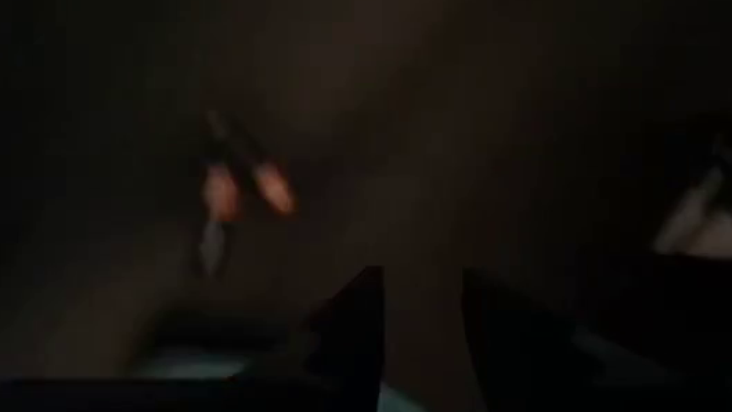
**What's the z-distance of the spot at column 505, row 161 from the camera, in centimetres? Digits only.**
28.0

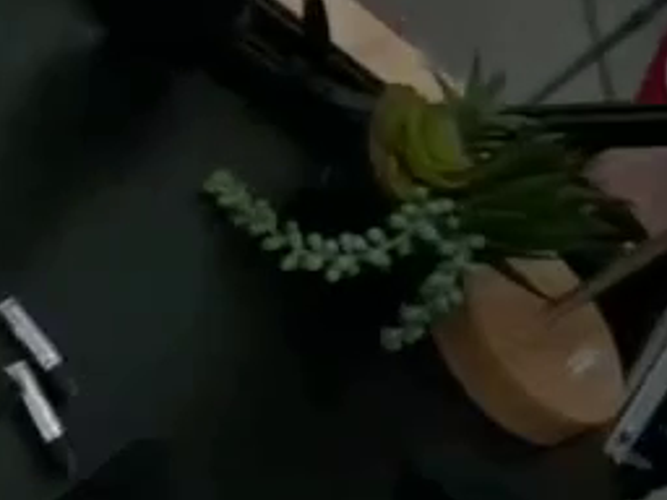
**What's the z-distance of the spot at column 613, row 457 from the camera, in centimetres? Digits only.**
57.5

